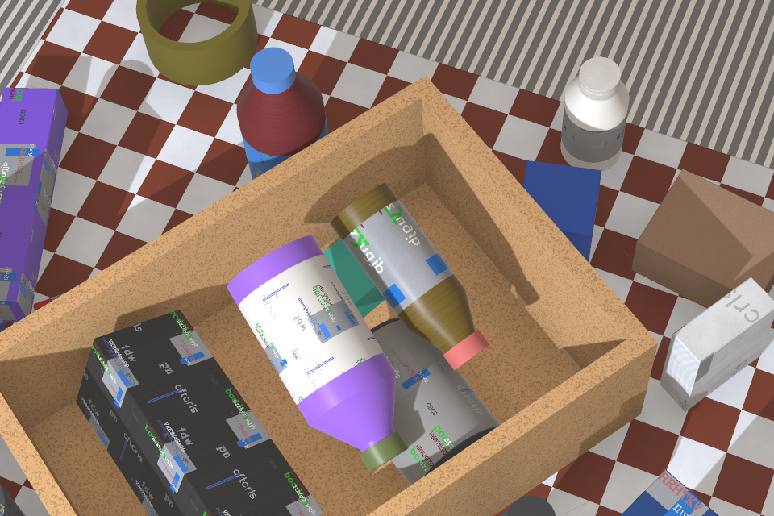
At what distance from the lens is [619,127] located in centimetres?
117.2

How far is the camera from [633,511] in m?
0.90

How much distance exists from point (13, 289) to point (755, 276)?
21.18 inches

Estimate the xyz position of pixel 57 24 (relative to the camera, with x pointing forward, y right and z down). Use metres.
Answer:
(1.309, -0.275, -0.195)

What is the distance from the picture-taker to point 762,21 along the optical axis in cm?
205.1

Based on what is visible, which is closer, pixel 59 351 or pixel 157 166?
pixel 59 351

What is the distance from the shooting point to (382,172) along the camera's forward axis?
3.813ft

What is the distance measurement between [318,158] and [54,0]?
1142 millimetres

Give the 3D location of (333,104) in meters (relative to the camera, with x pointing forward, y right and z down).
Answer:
(1.258, -0.043, -0.123)

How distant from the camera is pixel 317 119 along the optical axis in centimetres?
110.9

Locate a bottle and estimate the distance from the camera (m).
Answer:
(594,115), 1.152 m

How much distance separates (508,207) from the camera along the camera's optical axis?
42.52 inches

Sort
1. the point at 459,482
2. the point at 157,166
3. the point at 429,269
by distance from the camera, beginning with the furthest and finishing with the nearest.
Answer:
the point at 157,166, the point at 429,269, the point at 459,482

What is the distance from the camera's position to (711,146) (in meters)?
1.97

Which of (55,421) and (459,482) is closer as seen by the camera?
(459,482)

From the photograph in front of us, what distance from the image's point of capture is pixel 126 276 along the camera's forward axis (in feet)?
3.47

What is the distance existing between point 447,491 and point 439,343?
11.8cm

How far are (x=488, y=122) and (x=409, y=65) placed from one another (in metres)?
0.08
